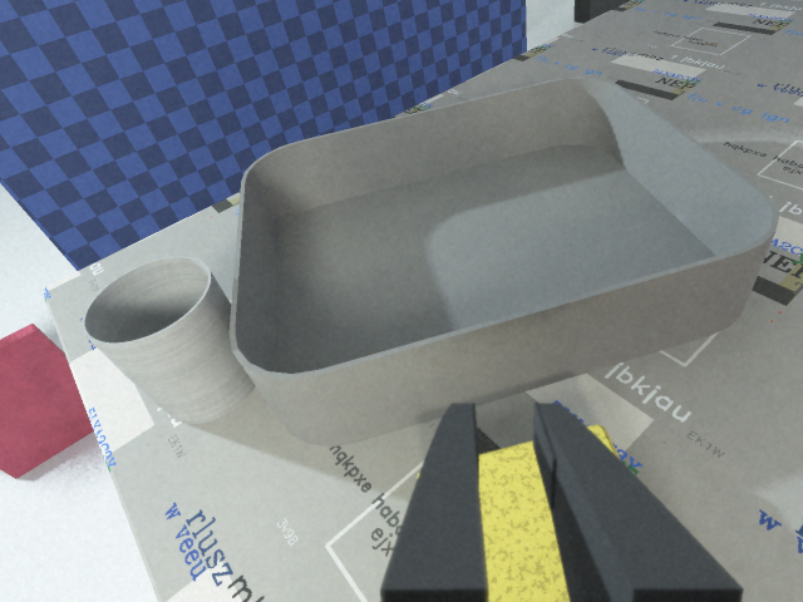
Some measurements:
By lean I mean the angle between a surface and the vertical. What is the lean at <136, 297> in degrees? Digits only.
0
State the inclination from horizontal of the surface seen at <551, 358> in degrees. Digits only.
90
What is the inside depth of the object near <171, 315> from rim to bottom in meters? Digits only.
0.059
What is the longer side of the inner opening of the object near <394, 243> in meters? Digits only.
0.247
